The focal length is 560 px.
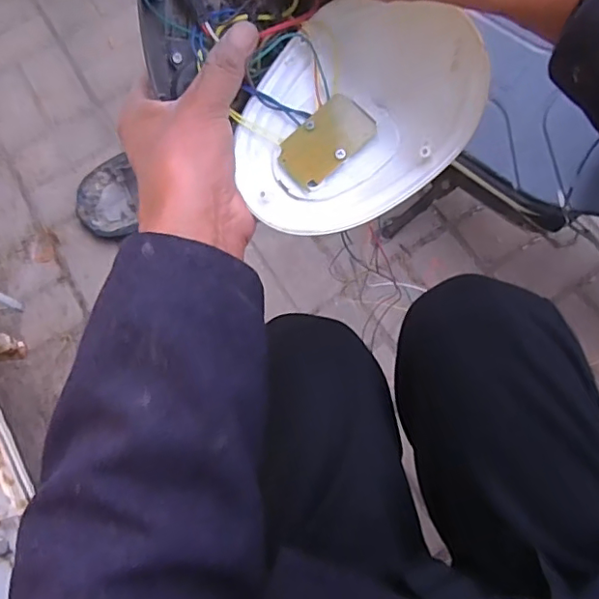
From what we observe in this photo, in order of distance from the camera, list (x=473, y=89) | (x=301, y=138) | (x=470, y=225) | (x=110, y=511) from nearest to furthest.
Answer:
(x=110, y=511), (x=473, y=89), (x=301, y=138), (x=470, y=225)

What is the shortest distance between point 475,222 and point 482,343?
0.594 m

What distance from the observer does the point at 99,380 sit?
0.257 metres

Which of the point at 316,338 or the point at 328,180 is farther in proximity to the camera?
the point at 316,338

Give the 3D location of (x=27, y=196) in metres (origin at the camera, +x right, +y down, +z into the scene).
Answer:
(-0.514, -0.195, 1.051)

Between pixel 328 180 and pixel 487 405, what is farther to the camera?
pixel 487 405

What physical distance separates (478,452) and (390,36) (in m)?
0.286

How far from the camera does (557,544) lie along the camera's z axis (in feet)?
1.220

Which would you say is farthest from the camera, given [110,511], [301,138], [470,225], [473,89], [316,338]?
[470,225]

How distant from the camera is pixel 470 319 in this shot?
0.428m

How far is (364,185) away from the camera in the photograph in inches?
12.00

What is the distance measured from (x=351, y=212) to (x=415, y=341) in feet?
0.609

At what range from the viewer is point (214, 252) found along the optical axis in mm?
271

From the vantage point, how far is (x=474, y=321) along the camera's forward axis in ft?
1.398

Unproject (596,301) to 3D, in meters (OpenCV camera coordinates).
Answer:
(0.475, 0.003, 0.887)

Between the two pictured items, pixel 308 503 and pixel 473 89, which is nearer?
pixel 473 89

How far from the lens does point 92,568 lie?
232 mm

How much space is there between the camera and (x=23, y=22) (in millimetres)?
1181

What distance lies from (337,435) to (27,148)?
957 millimetres

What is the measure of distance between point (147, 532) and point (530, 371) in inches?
11.23

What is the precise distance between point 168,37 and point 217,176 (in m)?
0.102

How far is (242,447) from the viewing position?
0.273m

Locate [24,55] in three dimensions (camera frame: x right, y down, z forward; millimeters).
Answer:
(-579, -515, 1156)
